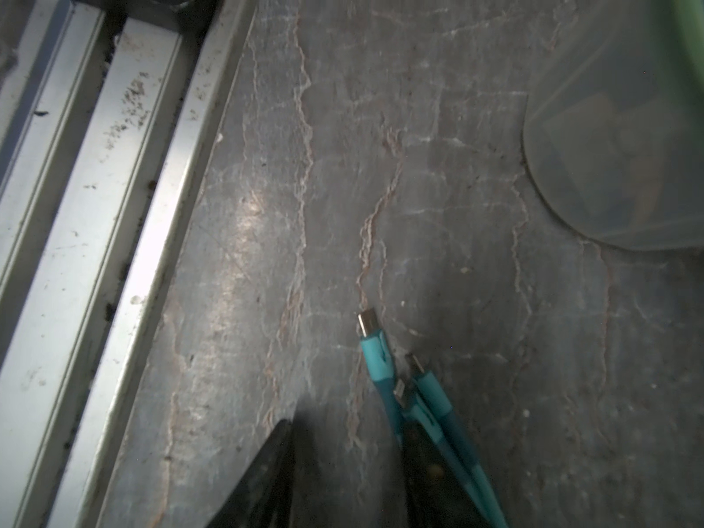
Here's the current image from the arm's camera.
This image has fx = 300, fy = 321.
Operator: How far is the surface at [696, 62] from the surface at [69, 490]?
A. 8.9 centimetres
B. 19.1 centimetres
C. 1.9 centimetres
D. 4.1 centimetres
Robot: B
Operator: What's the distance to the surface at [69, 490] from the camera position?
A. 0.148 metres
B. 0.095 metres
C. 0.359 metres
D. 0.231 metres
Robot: B
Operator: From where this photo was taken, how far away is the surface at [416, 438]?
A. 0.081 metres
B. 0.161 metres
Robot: A
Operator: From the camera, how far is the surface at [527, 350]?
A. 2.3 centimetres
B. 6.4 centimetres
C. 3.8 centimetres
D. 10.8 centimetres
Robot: D
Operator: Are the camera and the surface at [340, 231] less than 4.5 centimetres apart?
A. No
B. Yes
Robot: A
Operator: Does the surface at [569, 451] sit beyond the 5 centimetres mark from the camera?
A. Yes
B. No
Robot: A
